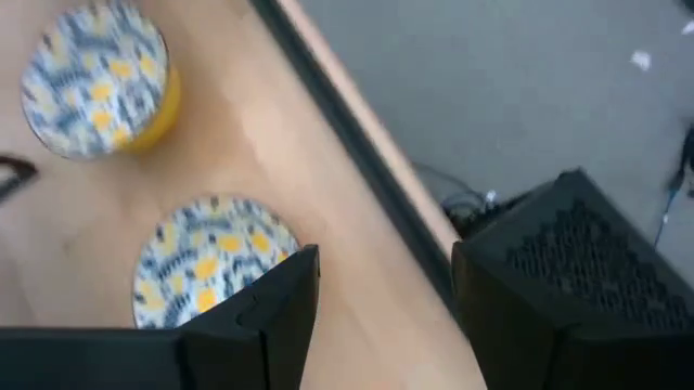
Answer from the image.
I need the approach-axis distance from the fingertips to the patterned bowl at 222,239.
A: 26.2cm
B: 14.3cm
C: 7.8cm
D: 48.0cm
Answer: B
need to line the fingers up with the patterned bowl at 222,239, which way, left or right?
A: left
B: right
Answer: A
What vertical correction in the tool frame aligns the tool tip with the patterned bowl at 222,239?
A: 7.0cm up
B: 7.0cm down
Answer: B
